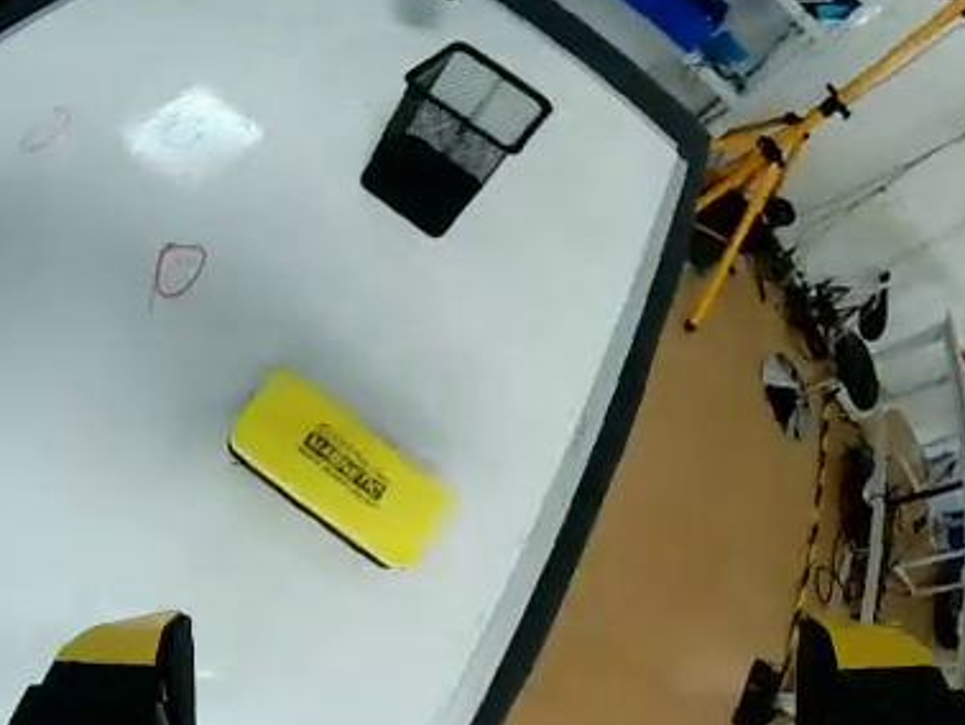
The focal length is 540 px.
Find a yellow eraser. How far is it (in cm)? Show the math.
Location: (297, 437)
Opposite edges: (252, 403), (433, 541)
Size in the image = √((433 - 252)² + (541 - 403)²) = 228 px
Actual size ≈ 11.0 cm
Depth = focal length × actual size / size in the image = 540 × 11.0 / 228 = 26.1 cm
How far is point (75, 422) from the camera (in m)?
0.207
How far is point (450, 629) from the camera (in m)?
0.272
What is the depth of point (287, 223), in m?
0.304
